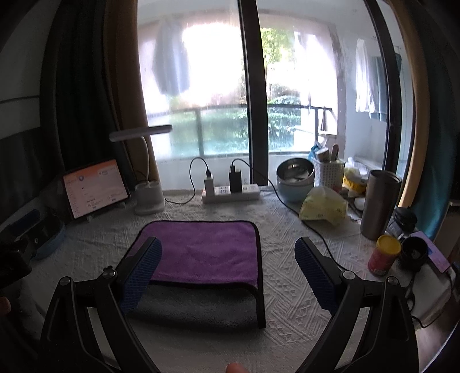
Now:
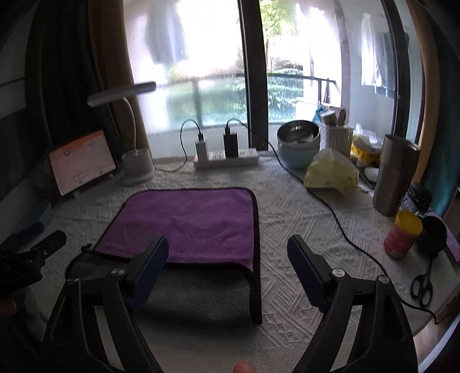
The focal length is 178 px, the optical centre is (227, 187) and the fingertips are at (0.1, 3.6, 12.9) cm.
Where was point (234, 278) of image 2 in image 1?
[242, 294]
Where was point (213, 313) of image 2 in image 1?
[228, 320]
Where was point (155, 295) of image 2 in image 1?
[180, 309]
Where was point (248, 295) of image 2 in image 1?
[255, 307]
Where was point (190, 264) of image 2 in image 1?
[206, 284]
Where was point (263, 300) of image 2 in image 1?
[266, 311]
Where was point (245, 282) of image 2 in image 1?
[251, 297]
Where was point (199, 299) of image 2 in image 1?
[217, 311]
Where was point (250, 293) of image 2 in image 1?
[257, 305]
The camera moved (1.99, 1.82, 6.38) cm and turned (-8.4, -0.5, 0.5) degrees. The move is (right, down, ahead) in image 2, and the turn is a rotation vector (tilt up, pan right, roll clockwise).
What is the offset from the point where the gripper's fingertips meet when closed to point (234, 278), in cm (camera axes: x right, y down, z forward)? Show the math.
Same point in image 1: (242, 294)
Lens distortion: too large to triangulate
Estimated depth ≈ 20.4 cm
Right of the camera ≈ 0.8 cm
Down from the camera ≈ 11.6 cm
Offset = (right, down, depth) - fingertips = (0.8, 11.6, 20.4) - (0.1, 3.6, 12.9) = (0.7, 8.0, 7.5) cm
Between the fingers? no
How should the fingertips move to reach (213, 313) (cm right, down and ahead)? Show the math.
Same point in image 1: (228, 320)
Lens distortion: too large to triangulate
Estimated depth ≈ 16.0 cm
Right of the camera ≈ -1.6 cm
Down from the camera ≈ 14.0 cm
Offset = (right, down, depth) - fingertips = (-1.6, 14.0, 16.0) - (0.1, 3.6, 12.9) = (-1.7, 10.4, 3.1) cm
Between the fingers? no
